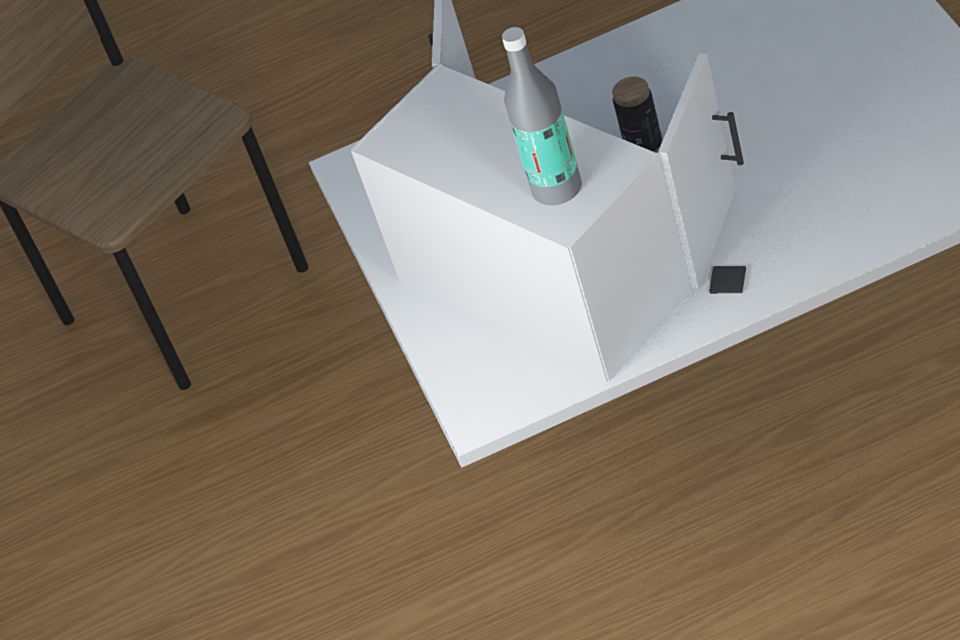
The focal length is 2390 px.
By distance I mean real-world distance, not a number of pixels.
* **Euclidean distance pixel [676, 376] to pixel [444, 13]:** 1.20 metres.
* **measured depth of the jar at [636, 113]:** 3.87 metres.
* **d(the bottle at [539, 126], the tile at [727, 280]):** 0.50 metres.
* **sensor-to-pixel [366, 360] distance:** 5.00 metres.
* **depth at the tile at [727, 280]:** 3.71 metres.
